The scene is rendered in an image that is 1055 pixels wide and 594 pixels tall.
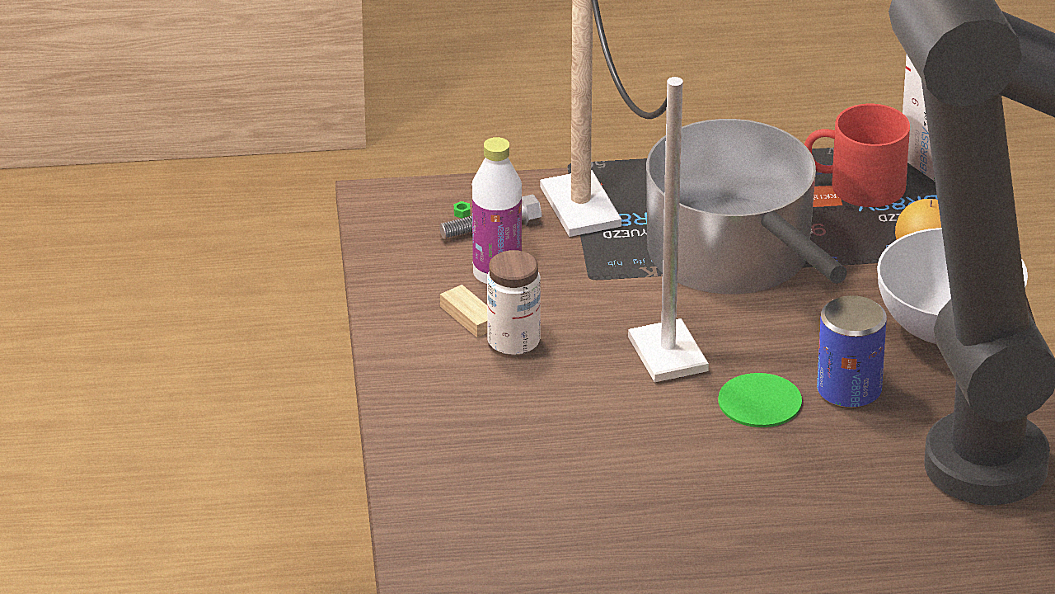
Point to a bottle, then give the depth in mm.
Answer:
(495, 207), 4733 mm

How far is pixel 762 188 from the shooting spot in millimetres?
4915

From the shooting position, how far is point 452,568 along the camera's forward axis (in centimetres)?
439.3

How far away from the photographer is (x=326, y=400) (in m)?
5.666

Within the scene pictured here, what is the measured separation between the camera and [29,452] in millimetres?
5574

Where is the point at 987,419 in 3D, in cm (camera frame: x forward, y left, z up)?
(443.8, -50.1, -13.4)

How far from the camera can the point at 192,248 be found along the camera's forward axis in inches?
234.33

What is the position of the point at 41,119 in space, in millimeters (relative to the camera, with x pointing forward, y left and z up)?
(6062, 724, 265)

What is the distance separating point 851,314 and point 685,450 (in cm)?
24.3

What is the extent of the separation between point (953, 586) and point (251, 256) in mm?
1825

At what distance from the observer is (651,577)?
438.1 centimetres

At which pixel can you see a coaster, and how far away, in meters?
(760, 400), 4.619 meters

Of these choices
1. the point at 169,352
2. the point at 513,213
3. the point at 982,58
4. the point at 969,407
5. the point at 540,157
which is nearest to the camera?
the point at 982,58

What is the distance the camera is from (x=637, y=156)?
20.145ft

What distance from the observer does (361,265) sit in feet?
15.856

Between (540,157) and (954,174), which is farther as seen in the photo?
(540,157)

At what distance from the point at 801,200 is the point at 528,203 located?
344 millimetres

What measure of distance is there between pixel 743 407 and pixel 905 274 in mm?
292

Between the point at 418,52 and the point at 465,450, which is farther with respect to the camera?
the point at 418,52
